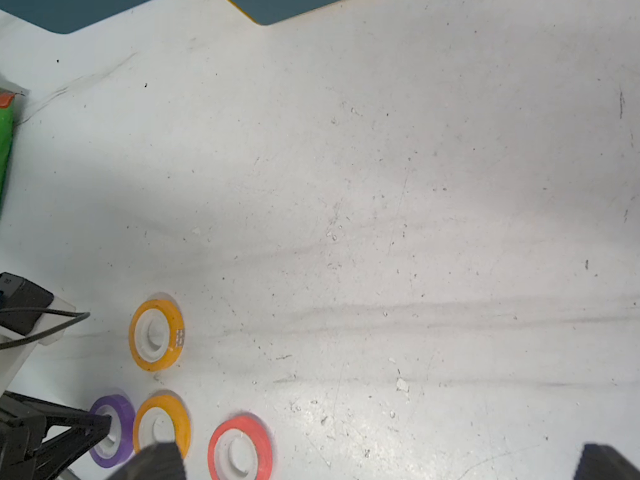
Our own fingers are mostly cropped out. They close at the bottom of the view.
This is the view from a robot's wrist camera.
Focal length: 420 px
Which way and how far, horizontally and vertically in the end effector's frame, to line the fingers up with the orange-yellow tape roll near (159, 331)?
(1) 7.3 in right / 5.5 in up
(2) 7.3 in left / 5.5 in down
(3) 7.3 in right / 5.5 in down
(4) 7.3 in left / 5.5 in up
(2)
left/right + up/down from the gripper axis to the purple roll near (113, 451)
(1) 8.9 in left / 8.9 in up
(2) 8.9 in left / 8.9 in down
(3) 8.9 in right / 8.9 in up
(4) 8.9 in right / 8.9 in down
(2)
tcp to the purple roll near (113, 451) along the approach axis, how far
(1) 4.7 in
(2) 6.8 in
(2)
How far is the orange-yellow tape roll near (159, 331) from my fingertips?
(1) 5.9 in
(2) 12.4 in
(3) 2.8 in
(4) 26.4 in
(2)
